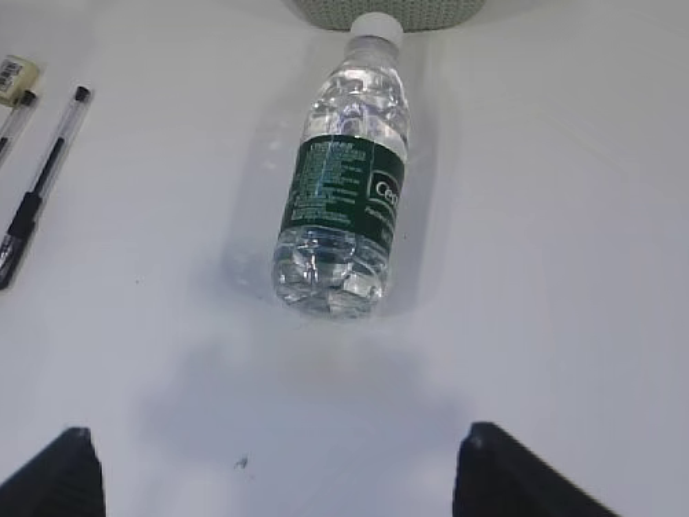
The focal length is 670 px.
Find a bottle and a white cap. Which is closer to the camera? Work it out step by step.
Bottle: at (340, 216), depth: about 33.5 cm
White cap: at (374, 24), depth: about 38.9 cm
Compare the depths: 33.5 < 38.9
Answer: bottle
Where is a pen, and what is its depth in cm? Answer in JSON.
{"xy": [19, 233], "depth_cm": 42.2}
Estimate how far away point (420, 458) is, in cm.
34.7
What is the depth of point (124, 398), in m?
0.383
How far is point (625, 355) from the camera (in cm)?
34.8
